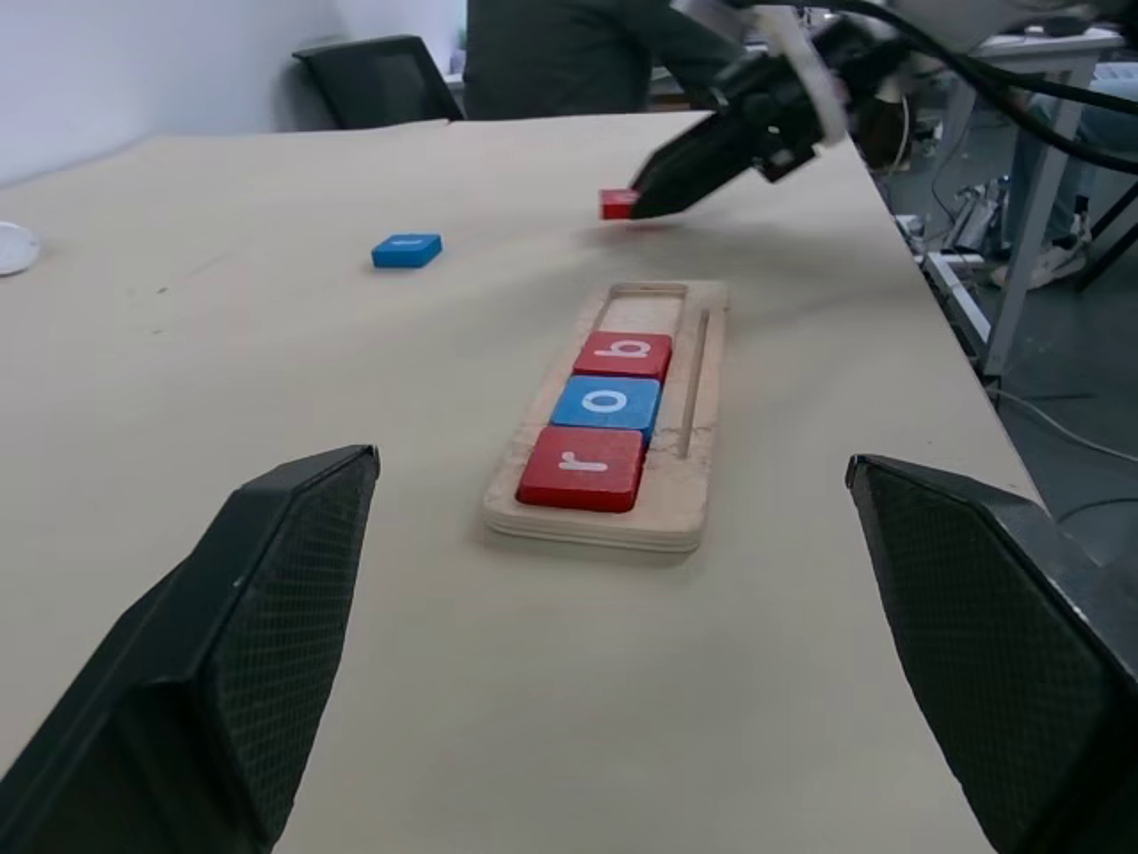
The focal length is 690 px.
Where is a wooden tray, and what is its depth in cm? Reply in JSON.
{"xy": [665, 520], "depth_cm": 17.0}
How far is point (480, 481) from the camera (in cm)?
20.6
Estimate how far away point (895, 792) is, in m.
0.100
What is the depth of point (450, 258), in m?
0.371
